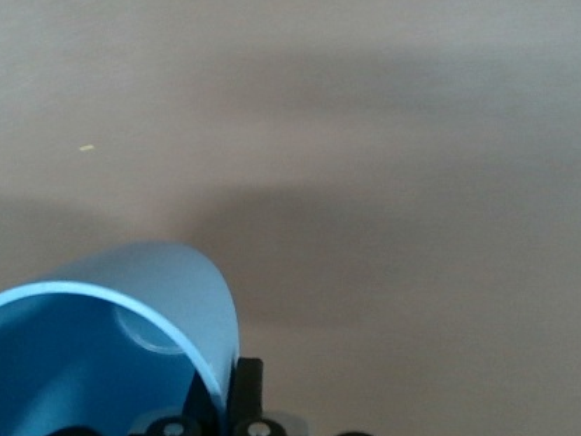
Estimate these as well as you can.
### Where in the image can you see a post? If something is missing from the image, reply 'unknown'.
unknown

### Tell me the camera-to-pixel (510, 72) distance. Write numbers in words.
twenty-nine centimetres

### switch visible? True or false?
false

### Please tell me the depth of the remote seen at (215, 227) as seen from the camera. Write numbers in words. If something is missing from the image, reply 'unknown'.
unknown

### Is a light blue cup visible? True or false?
true

